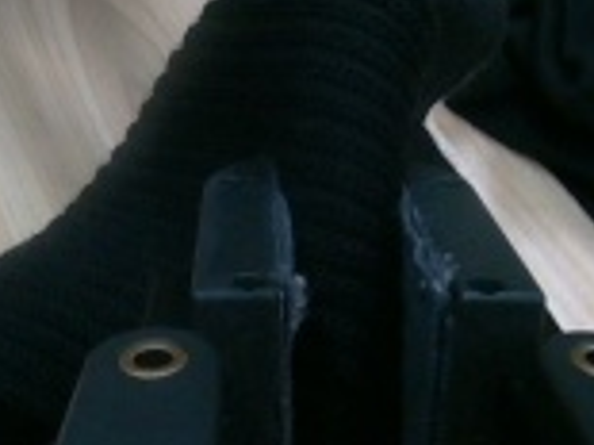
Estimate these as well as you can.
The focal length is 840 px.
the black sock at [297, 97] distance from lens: 4.0 in
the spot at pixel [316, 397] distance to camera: 3.5 in
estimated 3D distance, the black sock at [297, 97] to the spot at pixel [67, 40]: 6.1 in
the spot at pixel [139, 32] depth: 9.5 in
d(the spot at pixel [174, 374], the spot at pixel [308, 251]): 1.1 in
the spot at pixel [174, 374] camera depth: 2.7 in
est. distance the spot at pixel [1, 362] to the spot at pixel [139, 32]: 6.7 in
